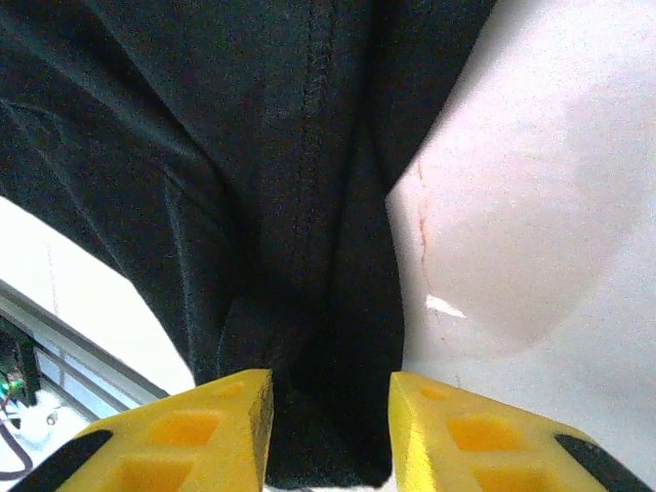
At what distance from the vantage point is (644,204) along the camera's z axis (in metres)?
0.082

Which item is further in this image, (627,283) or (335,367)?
(335,367)

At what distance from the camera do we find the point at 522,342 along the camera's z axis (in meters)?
0.103

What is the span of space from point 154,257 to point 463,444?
14.9 cm

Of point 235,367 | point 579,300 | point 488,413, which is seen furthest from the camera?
point 235,367

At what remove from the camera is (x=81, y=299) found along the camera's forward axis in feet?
0.834

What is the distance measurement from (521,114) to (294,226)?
0.219 feet

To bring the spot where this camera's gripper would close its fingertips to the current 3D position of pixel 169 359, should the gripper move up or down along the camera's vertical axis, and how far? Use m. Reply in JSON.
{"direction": "down", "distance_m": 0.025}

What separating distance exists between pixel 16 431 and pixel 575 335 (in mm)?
536

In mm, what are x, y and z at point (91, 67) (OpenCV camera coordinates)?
(-93, -71, 158)

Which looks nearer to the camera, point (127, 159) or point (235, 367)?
point (235, 367)

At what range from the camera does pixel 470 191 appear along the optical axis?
0.334ft

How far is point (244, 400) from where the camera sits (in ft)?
0.244

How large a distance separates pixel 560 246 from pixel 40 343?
376 millimetres

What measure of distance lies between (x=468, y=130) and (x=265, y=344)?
0.274 ft

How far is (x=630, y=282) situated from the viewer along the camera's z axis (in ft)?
0.285

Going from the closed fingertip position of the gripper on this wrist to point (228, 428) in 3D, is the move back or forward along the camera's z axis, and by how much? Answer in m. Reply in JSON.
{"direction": "back", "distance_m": 0.029}

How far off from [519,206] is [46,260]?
11.70 inches

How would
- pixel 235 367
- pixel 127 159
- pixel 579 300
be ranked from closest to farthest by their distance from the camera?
pixel 579 300 < pixel 235 367 < pixel 127 159

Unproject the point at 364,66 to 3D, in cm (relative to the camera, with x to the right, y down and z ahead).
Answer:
(1.0, -4.5, 10.1)

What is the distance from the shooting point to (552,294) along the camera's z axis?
0.316 ft

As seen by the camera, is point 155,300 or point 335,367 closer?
point 335,367

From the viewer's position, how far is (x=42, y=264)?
27.9 centimetres

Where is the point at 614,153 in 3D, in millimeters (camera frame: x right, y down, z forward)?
(60, -19, 83)

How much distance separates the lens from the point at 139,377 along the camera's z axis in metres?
0.234

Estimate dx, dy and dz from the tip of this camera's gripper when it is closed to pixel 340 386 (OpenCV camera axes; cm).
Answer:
(0.4, 1.3, 3.9)

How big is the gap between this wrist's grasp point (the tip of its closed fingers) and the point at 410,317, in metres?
0.038
